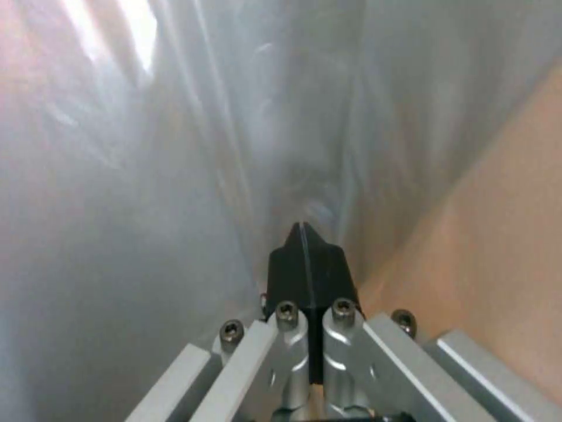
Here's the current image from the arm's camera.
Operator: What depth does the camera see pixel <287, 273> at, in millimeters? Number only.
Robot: 113
